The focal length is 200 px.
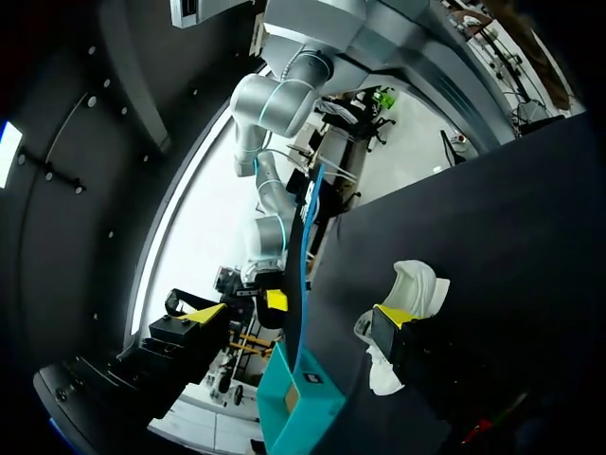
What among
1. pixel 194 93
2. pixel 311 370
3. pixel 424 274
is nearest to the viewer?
pixel 424 274

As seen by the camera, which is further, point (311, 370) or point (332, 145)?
point (332, 145)

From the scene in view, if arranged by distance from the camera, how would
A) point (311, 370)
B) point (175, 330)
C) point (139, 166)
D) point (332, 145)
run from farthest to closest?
point (332, 145) → point (139, 166) → point (311, 370) → point (175, 330)

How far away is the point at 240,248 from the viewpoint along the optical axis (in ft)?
10.01

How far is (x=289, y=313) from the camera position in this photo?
239 millimetres

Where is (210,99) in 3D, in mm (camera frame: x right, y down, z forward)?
(-1641, -2416, 2763)

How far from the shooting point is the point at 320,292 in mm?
882

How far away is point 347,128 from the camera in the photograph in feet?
8.47

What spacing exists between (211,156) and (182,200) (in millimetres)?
924

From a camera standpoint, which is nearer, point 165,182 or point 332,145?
point 165,182

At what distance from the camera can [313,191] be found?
8.37 inches

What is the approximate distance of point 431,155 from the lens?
1.51m

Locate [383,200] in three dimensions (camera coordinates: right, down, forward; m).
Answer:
(0.302, -0.117, 0.682)

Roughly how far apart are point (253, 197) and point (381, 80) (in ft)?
9.62

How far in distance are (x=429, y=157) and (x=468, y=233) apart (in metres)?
1.68

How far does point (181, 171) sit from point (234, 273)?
5.801 feet

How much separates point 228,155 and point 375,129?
2.49 metres

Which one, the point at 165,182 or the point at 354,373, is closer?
the point at 354,373

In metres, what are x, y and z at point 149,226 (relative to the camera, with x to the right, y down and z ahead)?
(-2.292, -0.097, 2.382)

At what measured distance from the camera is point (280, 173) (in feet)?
11.08

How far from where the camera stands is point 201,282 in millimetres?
2827

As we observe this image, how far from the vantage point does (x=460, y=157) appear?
0.71 metres

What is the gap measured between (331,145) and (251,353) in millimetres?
3999
